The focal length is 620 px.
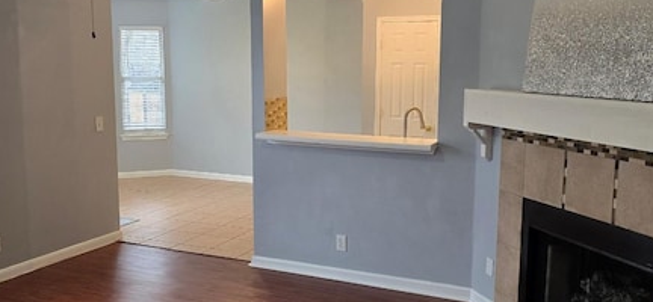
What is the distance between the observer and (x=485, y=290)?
3833mm

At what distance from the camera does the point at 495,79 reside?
3593 millimetres

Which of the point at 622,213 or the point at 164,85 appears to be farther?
the point at 164,85

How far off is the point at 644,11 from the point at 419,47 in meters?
3.89

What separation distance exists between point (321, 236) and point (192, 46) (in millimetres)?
4259

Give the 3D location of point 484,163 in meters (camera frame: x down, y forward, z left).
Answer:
(0.08, 3.76, -0.95)

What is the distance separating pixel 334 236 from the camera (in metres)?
4.35

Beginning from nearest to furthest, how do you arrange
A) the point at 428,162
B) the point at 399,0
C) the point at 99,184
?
the point at 428,162 < the point at 99,184 < the point at 399,0

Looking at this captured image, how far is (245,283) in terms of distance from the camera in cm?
429

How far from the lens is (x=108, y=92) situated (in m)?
5.00

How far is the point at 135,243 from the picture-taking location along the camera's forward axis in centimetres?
520

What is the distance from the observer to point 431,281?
4089 millimetres

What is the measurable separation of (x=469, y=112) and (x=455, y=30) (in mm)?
571

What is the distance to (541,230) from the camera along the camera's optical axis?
10.9 feet

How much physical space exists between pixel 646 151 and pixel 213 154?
6.16 metres

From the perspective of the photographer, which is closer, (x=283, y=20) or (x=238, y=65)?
(x=283, y=20)

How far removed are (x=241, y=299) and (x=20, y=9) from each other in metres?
2.48

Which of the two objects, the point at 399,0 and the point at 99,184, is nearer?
the point at 99,184

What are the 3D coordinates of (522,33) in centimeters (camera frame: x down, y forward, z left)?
(-63, 335, -105)

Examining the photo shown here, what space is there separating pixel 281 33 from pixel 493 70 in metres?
1.64

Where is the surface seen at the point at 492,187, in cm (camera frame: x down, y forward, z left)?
(22, 371, -98)

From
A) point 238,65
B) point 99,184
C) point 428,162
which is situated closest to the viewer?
point 428,162

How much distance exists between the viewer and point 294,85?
7.44m
